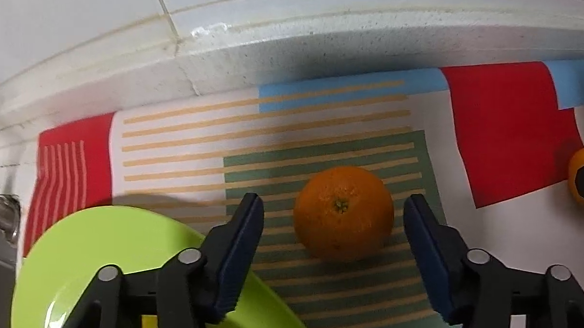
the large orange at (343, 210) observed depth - 10.7 cm
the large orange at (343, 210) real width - 4.0 cm
